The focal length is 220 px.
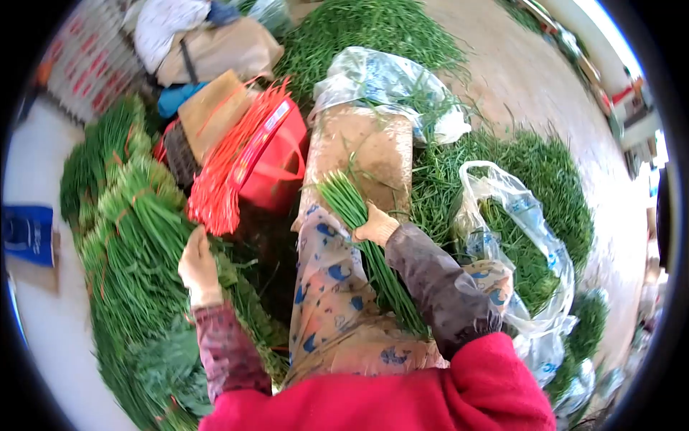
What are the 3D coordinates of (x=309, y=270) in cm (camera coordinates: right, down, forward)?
(-6.3, 11.3, 46.1)

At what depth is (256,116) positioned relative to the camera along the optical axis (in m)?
0.52

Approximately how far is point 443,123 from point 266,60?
844 mm

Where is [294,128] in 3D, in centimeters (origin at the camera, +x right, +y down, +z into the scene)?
(-12.5, -25.2, 57.8)

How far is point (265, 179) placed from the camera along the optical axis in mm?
567

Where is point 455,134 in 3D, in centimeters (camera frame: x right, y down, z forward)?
(44.7, -31.9, 70.9)

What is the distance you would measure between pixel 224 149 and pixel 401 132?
1.757 ft

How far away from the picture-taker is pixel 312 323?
1.362ft

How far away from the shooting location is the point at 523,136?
91.9 cm

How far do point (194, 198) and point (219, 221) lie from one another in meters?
0.10

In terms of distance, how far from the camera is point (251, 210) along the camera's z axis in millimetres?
932

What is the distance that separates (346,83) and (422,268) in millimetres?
644

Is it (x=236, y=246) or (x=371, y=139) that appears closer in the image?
(x=371, y=139)

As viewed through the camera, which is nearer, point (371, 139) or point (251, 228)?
point (371, 139)

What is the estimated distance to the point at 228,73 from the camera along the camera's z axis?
699mm

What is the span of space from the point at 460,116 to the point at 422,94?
20.0 centimetres

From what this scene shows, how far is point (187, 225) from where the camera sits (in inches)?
20.15

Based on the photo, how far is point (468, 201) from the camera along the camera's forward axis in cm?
53.4

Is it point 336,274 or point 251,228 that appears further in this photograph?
point 251,228

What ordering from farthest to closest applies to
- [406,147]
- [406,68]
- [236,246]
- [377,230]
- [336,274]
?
[236,246], [406,68], [406,147], [336,274], [377,230]

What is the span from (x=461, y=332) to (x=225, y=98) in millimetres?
981

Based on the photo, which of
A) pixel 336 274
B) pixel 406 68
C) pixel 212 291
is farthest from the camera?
pixel 406 68

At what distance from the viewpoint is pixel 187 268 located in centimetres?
30.8
